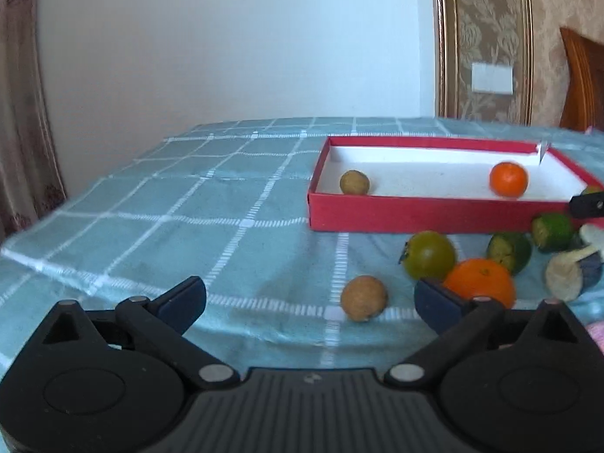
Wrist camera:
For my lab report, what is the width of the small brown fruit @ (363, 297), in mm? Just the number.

26

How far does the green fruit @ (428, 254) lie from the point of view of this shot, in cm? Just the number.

19

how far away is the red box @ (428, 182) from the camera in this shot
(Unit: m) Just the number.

0.35

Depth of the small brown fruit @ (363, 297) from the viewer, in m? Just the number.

0.17

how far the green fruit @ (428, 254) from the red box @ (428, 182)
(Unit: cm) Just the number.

18

